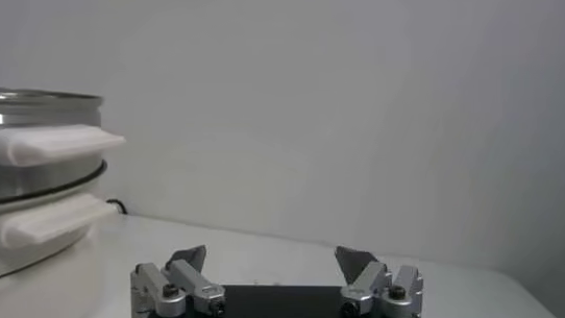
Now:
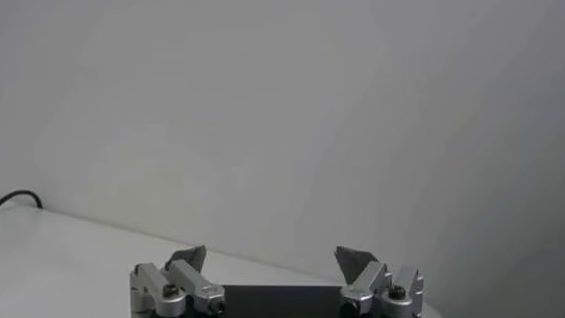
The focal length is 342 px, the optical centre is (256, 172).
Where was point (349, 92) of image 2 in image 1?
[403, 76]
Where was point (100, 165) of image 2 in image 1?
[174, 170]
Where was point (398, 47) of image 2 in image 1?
[449, 26]
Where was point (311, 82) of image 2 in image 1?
[364, 72]
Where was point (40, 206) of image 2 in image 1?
[125, 212]
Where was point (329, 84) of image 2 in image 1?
[383, 71]
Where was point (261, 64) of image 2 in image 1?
[314, 60]
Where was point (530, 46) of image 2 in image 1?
out of view
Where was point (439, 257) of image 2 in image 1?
[508, 227]
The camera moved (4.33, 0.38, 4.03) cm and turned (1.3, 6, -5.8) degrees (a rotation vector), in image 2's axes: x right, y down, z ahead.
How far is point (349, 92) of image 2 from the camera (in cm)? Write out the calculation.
Same point in image 1: (403, 76)
Lens distortion: small
With the camera's turn undone = (403, 76) rotated by (-1.3, -6, 5.8) degrees = (370, 101)
Parallax in x = 370 - 349 = 21 px
Pixels from centre = 370 - 256 = 114 px
Depth = (focal length * move right - pixels from centre * move ahead) / parallax = (342 * 4.33 - 114 * 4.03) / 21 = (1480.86 - 459.42) / 21 = 1021.44 / 21 = 48.6 cm
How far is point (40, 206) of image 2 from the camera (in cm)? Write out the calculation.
Same point in image 1: (125, 212)
Lens distortion: small
With the camera's turn undone = (125, 212) rotated by (-1.3, -6, 5.8) degrees = (78, 206)
Parallax in x = 78 - 40 = 38 px
Pixels from centre = 78 - 256 = -178 px
Depth = (focal length * move right - pixels from centre * move ahead) / parallax = (342 * 4.33 - (-178) * 4.03) / 38 = (1480.86 - (-717.34)) / 38 = 2198.2 / 38 = 57.8 cm
